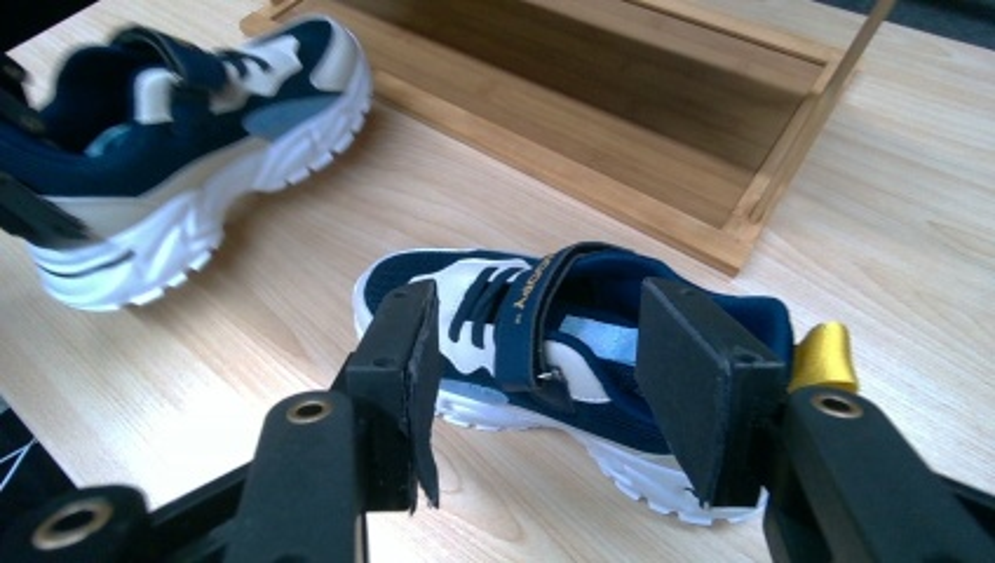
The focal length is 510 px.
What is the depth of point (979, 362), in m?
0.267
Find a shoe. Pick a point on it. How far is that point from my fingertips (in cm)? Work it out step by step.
Where the fingertips would meet: pixel (537, 311), depth: about 11.2 cm
Shoe: pixel (177, 127), depth: about 24.7 cm
Forward = object depth - fingertip depth = 24.7 - 11.2 = 13.5 cm
Right of the fingertips: about -16.5 cm
Down from the fingertips: about -8.1 cm
Total distance = sqrt(forward^2 + right^2 + down^2) = sqrt(13.5^2 + (-16.5)^2 + (-8.1)^2) = 22.8 cm
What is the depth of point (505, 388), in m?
0.194
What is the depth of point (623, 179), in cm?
34.0
